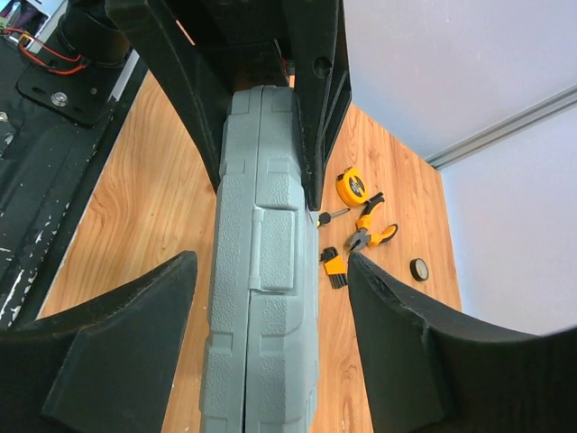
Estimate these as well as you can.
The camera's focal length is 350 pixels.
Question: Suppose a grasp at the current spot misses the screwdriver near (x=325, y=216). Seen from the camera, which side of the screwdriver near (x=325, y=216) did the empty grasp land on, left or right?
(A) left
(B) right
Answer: (A) left

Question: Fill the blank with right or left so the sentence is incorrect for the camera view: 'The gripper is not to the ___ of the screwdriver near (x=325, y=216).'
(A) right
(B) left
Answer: (B) left

